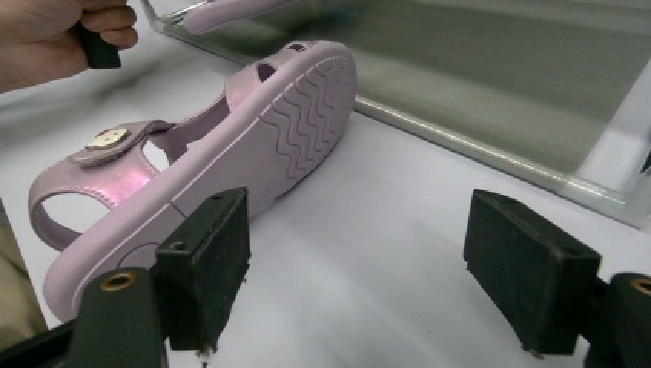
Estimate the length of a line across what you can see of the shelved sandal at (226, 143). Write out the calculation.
Real size ≈ 16.0 cm
Opposite edges: (51, 246), (355, 69)
Size in the image = √((355 - 51)² + (246 - 69)²) = 352 px
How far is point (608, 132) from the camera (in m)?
0.186
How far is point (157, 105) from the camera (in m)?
0.280
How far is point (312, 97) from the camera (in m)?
0.155
